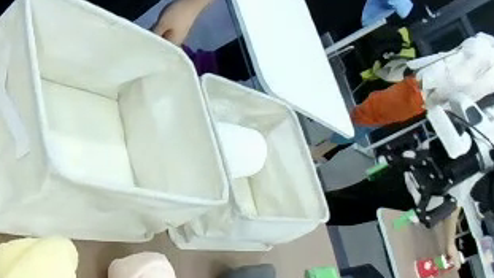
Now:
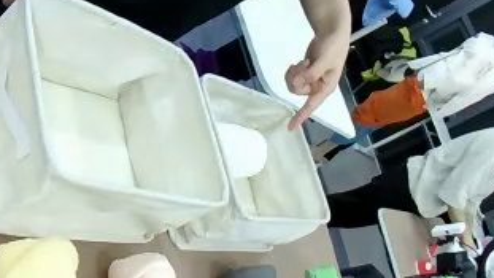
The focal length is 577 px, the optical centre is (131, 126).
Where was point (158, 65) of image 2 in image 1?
[157, 65]
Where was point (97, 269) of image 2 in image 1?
[97, 268]
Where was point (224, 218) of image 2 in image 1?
[224, 217]
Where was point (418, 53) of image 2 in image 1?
[417, 53]
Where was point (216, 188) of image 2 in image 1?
[216, 187]
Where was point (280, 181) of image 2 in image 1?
[279, 181]
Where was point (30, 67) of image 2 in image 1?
[30, 67]
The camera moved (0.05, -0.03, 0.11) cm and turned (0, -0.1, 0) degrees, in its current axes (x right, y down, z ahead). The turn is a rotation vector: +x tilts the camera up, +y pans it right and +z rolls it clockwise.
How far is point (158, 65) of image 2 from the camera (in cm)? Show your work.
Match in image 1: (157, 65)
Lens distortion: small
Without the rotation = (157, 65) rotated by (0, 0.1, 0) degrees = (158, 65)
Parallax in x = 158 - 158 = 0 px, too small to triangulate
Depth by eye ≈ 74.6 cm
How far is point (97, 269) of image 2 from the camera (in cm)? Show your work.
Match in image 1: (97, 268)
Lens distortion: small
Without the rotation = (97, 268) rotated by (0, 0.1, 0) degrees = (98, 268)
Parallax in x = 98 - 97 = 1 px, too small to triangulate
Depth by eye ≈ 64.7 cm
